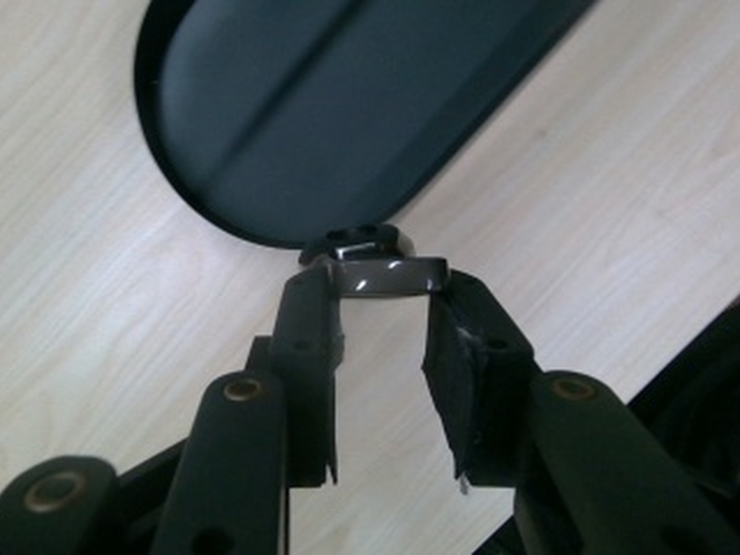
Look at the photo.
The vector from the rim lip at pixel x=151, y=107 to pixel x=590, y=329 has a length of 27.0 cm.
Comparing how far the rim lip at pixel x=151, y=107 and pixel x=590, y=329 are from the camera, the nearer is the rim lip at pixel x=151, y=107.
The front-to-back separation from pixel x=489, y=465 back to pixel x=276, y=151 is 18.0 cm.
